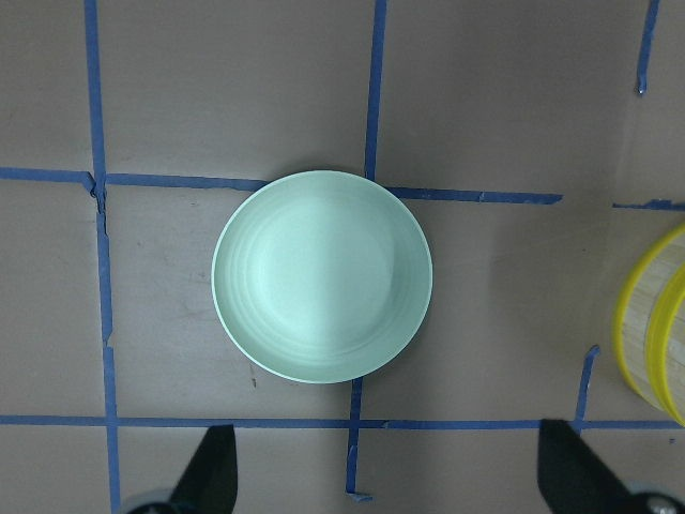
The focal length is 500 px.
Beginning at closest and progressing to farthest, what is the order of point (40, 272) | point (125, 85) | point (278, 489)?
point (125, 85) < point (40, 272) < point (278, 489)

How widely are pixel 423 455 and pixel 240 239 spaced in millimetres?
299

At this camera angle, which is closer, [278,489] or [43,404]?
[43,404]

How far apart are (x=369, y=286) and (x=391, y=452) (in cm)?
18.5

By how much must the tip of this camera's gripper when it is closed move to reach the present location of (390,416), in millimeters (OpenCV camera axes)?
(34, 105, 353)

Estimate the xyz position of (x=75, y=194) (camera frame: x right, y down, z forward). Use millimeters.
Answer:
(-239, -57, 439)

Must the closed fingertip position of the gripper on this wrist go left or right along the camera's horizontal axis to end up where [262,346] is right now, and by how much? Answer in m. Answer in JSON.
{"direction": "left", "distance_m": 0.090}

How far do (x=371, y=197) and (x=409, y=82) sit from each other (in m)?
0.107

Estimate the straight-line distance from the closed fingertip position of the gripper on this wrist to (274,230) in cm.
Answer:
31.4

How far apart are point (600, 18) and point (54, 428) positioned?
642 mm

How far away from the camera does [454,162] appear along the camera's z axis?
45.9 cm

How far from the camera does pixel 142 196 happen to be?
44.4 cm

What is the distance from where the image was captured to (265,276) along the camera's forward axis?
0.463 m

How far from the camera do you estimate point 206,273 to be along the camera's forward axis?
464 millimetres

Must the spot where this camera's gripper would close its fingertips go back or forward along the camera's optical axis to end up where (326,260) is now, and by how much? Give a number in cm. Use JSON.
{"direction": "forward", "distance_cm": 30.6}

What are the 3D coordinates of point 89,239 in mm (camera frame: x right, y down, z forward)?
(-232, -18, 449)

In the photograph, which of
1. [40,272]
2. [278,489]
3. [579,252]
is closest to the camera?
[40,272]

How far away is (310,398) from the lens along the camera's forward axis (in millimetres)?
502

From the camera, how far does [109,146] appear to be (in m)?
0.433

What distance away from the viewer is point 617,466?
1.800 ft

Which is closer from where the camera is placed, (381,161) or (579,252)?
(381,161)

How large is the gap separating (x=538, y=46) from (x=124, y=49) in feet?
1.178

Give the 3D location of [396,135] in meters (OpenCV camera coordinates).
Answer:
(0.046, -0.112, 0.450)

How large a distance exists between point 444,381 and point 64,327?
37.3cm

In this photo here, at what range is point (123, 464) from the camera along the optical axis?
1.647 ft

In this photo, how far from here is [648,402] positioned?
20.99 inches
